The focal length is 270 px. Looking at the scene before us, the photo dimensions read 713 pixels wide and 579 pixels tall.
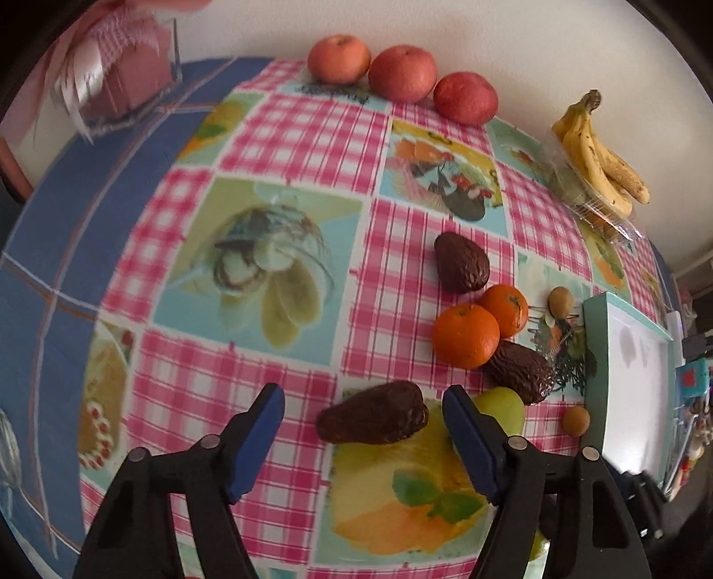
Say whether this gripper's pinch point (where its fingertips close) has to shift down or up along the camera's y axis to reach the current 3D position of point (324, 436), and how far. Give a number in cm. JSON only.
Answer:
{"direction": "down", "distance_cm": 2.6}

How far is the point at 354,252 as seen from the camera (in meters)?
0.169

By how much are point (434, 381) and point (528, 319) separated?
0.099 metres

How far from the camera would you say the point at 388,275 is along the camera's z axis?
0.170 m

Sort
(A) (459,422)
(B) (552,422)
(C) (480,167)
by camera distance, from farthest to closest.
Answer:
(C) (480,167) → (B) (552,422) → (A) (459,422)

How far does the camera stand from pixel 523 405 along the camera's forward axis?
134mm

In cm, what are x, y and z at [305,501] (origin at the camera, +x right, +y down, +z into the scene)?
(-3.1, 10.3, 12.2)

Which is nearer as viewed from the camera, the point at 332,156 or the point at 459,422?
the point at 459,422

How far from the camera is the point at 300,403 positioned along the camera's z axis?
0.138m

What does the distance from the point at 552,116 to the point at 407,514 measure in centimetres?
50.0

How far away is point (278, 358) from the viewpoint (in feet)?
0.466

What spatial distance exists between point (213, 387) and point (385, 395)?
0.092 meters

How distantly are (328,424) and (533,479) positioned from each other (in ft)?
0.311

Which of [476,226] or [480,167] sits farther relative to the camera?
[480,167]

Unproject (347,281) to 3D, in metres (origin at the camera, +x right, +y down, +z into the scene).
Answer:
(-0.008, -0.019, 0.163)

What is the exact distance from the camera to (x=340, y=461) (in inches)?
5.23

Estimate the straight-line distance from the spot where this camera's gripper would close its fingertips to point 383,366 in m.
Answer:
0.026

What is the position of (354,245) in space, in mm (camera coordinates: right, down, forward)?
(-4, -43, 170)

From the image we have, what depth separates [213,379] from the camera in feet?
0.430

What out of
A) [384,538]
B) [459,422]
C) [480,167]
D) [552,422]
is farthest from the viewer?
[480,167]

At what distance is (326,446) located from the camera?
13.4 centimetres

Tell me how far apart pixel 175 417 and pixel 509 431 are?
0.184m

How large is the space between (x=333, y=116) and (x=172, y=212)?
0.161 metres

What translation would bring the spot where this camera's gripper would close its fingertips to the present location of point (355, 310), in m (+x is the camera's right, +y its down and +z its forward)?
(-0.003, -0.037, 0.029)

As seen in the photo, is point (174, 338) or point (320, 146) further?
point (320, 146)

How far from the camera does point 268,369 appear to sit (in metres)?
0.139

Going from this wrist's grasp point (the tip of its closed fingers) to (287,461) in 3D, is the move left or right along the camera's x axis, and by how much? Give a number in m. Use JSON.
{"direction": "left", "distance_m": 0.039}
